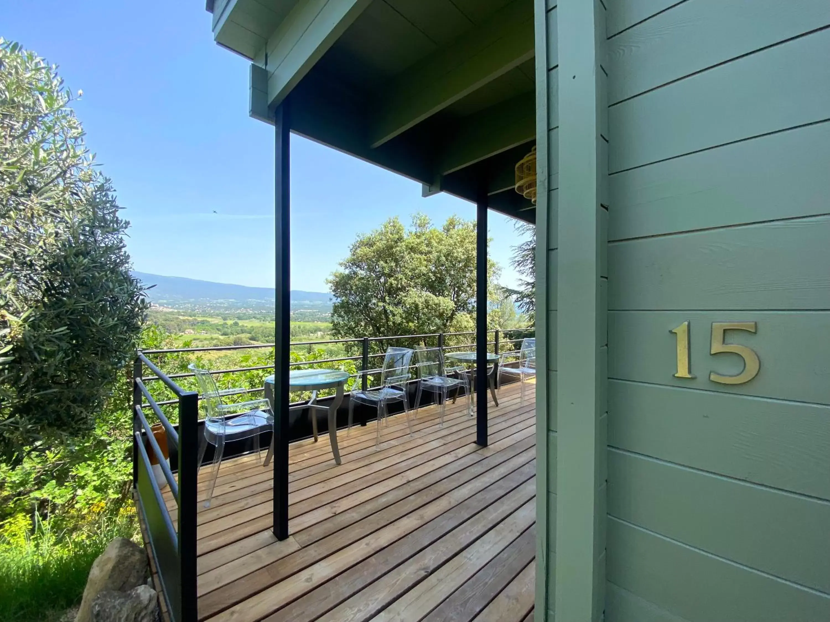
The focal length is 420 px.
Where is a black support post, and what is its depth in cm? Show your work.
Pixel: (280, 328)
Edges: (280, 536), (284, 102)
Apparent size = √((284 - 280)² + (536 - 102)²) = 434 px
Actual size ≈ 271.2 cm
Distance = focal length × actual size / apparent size = 420 × 271.2 / 434 = 262.5 cm
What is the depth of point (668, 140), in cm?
138.0
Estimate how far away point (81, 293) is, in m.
3.36
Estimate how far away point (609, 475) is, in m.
1.46
